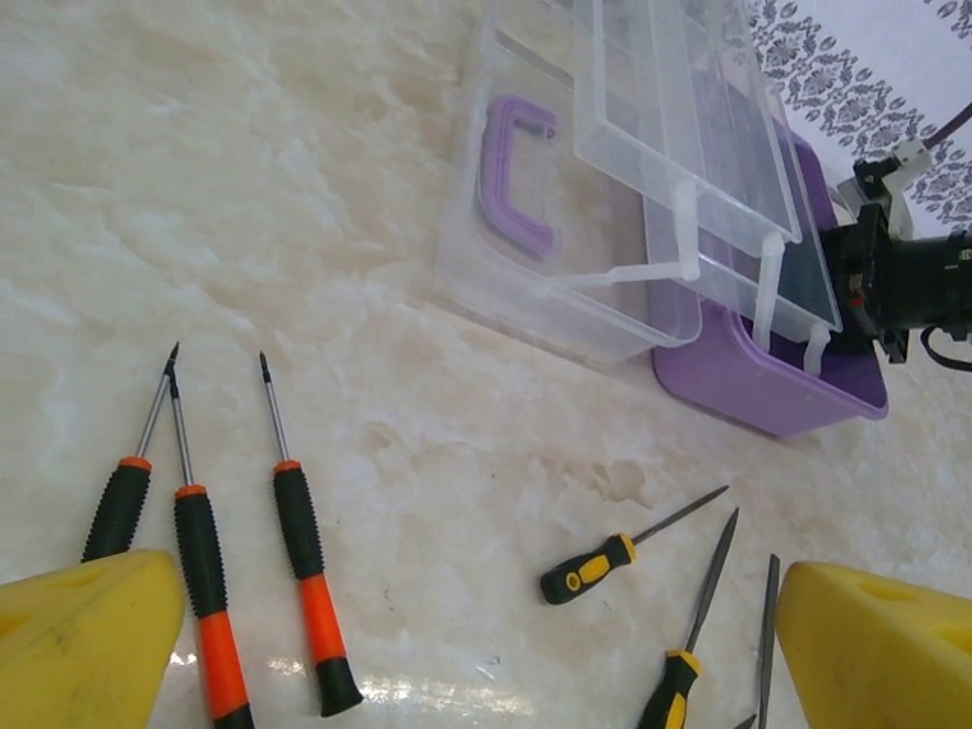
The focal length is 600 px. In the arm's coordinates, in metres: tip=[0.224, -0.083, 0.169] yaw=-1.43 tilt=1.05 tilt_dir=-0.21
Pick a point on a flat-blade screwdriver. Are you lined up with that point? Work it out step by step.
Flat-blade screwdriver: pixel (574, 576)
Going straight down, the gripper lands at: (248, 644)
Gap right in the image ≈ 0.139 m
Gap up in the image ≈ 0.035 m
Image right, in the arm's axes = (cos(yaw), sin(yaw)) = (cos(-1.43), sin(-1.43)) = (0.140, -0.990)
Image up, in the arm's axes = (-sin(yaw), cos(yaw)) = (0.990, 0.140)
Move = gap right × image right + gap up × image up = 0.139 × (0.140, -0.990) + 0.035 × (0.990, 0.140) = (0.054, -0.133) m
Target = tip + move = (0.224, -0.083) + (0.054, -0.133) = (0.278, -0.216) m
Distance to move = √(0.054² + (-0.133)²) = 0.144 m
Lined up (within 0.02 m)? 0.144 ≥ 0.02, so no
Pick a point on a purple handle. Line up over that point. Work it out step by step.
Purple handle: pixel (511, 113)
Going straight down, the gripper lands at: (248, 644)
Gap right in the image ≈ 0.115 m
Gap up in the image ≈ 0.350 m
Image right, in the arm's axes = (cos(yaw), sin(yaw)) = (cos(-1.43), sin(-1.43)) = (0.140, -0.990)
Image up, in the arm's axes = (-sin(yaw), cos(yaw)) = (0.990, 0.140)
Move = gap right × image right + gap up × image up = 0.115 × (0.140, -0.990) + 0.350 × (0.990, 0.140) = (0.363, -0.065) m
Target = tip + move = (0.224, -0.083) + (0.363, -0.065) = (0.587, -0.148) m
Distance to move = √(0.363² + (-0.065)²) = 0.369 m
Lined up before moving (within 0.02 m)? 0.369 ≥ 0.02, so no
